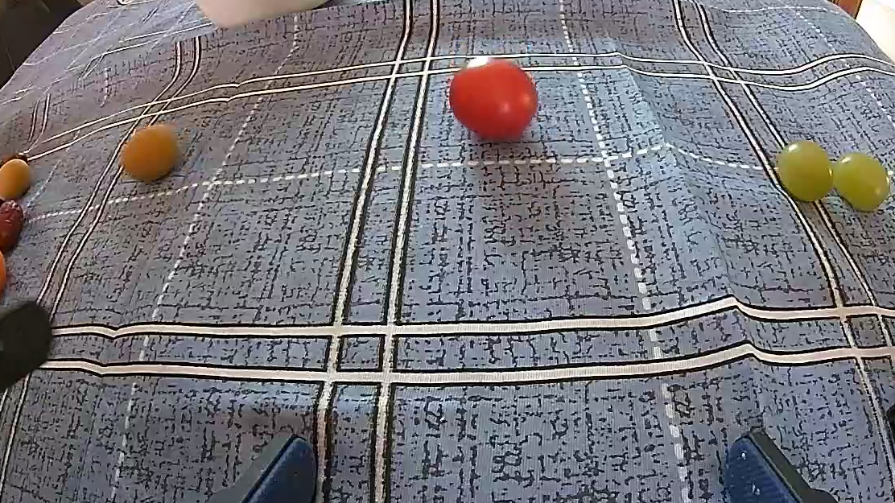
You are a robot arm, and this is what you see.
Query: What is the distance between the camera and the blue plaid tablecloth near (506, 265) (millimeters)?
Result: I'd say 146 mm.
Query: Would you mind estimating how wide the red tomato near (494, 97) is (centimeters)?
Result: It's about 3.1 cm across.
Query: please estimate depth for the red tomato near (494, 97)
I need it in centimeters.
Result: 16.0 cm or so.
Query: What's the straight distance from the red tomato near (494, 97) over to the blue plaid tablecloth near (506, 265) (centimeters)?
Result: Roughly 6.1 cm in a straight line.
